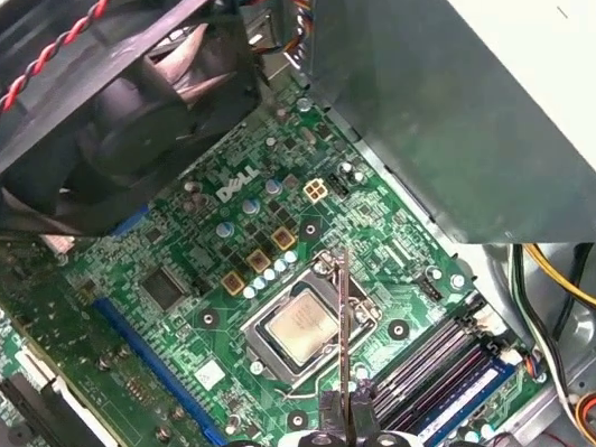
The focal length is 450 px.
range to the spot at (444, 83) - 14.1 centimeters
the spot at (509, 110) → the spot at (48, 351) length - 18.5 centimeters
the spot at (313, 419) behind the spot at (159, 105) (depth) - 10.1 centimeters
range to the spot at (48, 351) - 17.6 centimeters
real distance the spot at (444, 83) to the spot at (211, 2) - 7.5 centimeters
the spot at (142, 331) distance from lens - 24.6 centimeters
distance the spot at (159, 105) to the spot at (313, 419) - 18.5 centimeters
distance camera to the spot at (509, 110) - 12.2 centimeters
